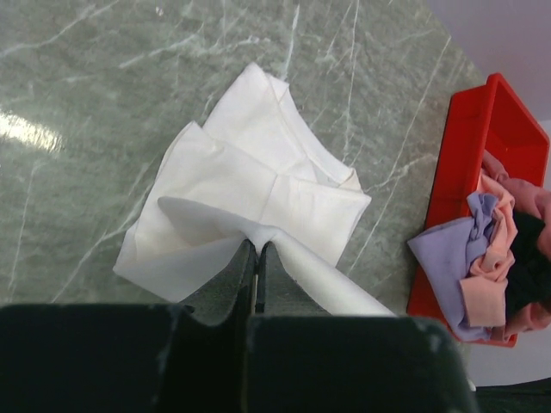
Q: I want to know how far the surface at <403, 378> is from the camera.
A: Approximately 1.2 inches.
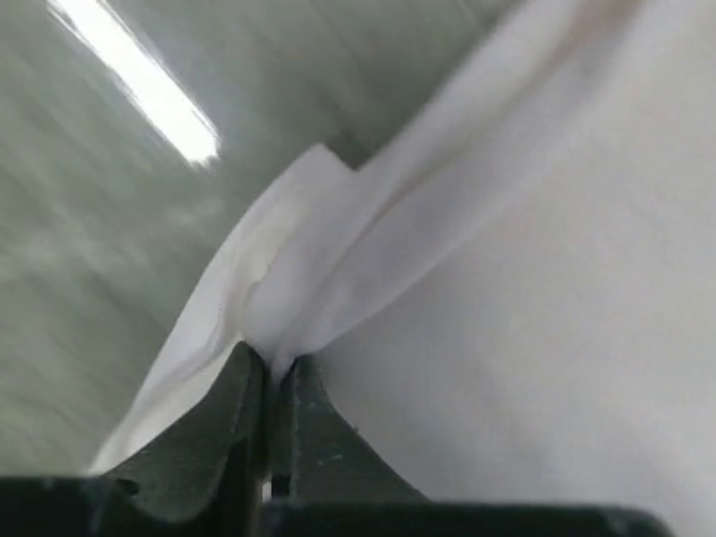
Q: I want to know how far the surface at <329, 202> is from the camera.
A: Approximately 5.5 inches.
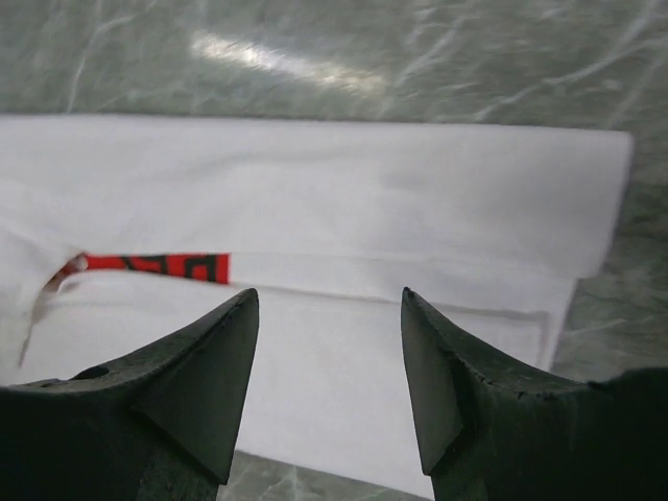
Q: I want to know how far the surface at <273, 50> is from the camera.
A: Approximately 9.6 inches.
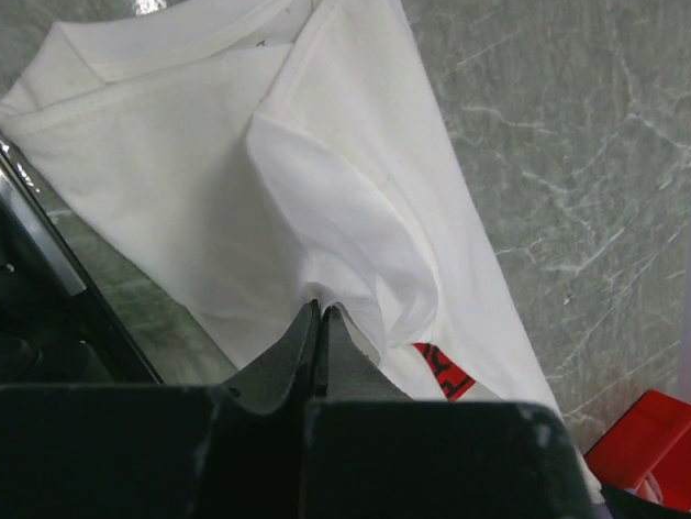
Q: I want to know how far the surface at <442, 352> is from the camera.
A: Approximately 16.3 inches.
